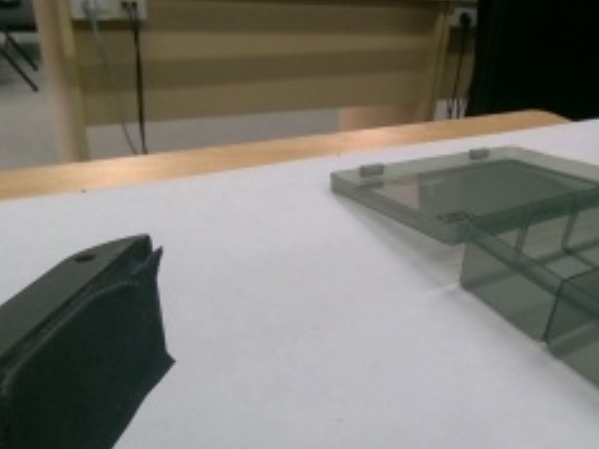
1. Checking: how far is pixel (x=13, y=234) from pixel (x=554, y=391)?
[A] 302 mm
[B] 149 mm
A
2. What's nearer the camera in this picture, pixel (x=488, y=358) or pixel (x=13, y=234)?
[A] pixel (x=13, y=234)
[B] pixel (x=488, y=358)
B
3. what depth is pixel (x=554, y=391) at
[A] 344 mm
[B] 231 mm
B
